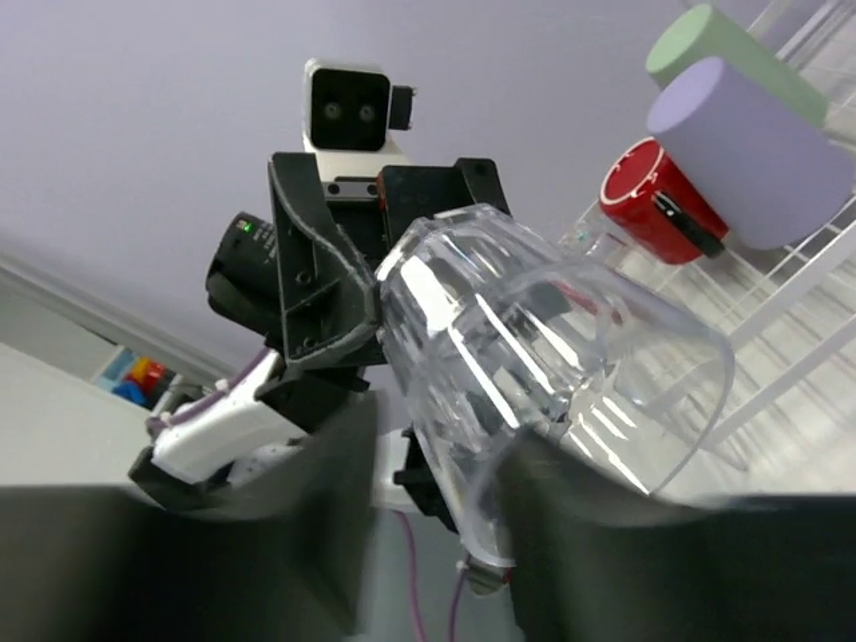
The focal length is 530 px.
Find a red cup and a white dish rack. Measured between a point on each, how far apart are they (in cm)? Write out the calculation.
Red cup: at (646, 194), depth ~ 42.0 cm
White dish rack: at (783, 304), depth ~ 29.0 cm
Gap across the image ~ 9.7 cm
Depth gap = 42.0 - 29.0 = 13.0 cm
Total distance = sqrt(gap across the image**2 + depth gap**2) = sqrt(9.7**2 + 13.0**2) = 16.2 cm
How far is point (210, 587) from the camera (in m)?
0.051
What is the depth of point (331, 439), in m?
0.105
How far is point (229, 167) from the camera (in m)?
0.608
